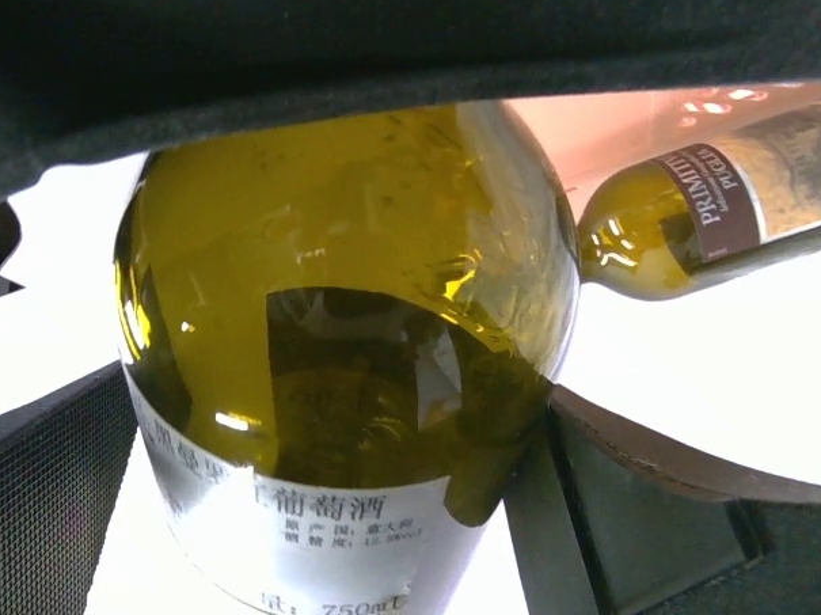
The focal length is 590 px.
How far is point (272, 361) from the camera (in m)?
0.08
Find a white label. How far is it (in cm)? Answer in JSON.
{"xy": [308, 550], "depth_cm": 9.7}
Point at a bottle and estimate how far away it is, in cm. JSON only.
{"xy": [785, 188], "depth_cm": 26.5}
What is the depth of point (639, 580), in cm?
7.7
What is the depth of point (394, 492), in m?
0.09
